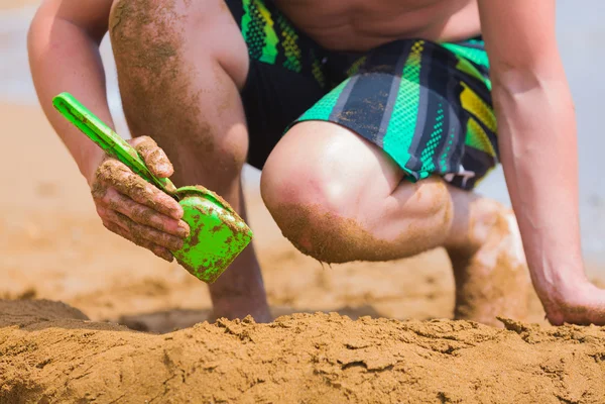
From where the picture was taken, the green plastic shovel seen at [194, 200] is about 103 centimeters away.
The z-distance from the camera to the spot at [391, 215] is 117 centimeters.
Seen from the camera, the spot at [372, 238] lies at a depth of 116 centimeters.
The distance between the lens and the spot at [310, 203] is 111 centimeters.
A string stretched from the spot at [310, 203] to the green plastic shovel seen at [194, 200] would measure 13 centimeters.
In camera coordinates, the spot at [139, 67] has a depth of 118 centimeters.
